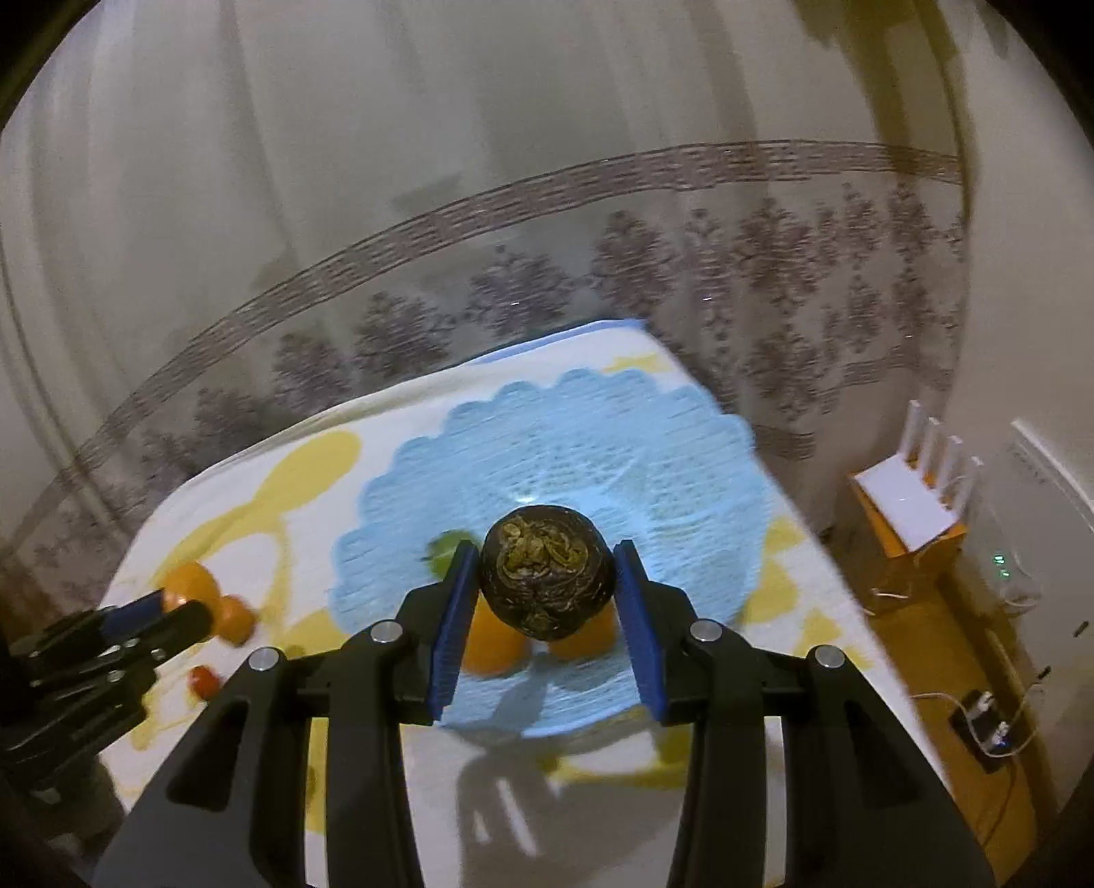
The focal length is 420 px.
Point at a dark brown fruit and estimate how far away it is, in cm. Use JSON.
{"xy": [545, 565], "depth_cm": 10.8}
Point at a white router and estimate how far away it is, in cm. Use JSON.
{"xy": [902, 491], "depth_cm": 61.8}
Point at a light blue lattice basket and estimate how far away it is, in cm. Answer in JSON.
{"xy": [658, 466], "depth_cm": 23.5}
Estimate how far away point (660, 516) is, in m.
0.223
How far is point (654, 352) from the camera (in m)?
0.376
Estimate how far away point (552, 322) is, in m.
0.525
